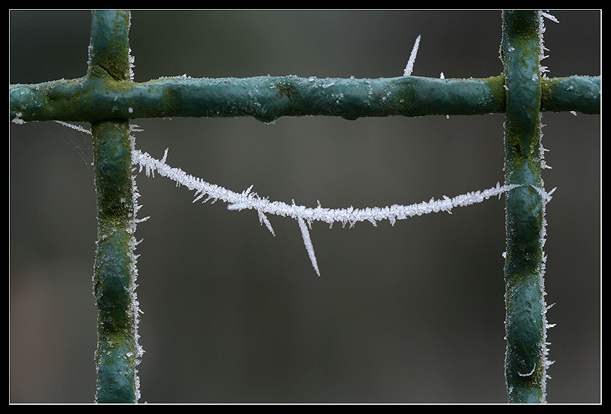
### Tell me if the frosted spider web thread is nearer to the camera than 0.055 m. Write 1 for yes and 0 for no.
0

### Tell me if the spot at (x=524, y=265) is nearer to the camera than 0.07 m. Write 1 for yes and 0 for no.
0

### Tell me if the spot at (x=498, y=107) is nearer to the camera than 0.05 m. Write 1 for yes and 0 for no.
0

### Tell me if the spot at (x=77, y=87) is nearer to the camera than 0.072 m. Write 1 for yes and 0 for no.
0

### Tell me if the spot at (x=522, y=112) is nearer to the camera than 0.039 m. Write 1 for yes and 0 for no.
0

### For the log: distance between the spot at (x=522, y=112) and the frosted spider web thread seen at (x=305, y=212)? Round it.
approximately 0.03 m

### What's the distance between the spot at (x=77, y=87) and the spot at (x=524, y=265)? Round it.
approximately 0.06 m

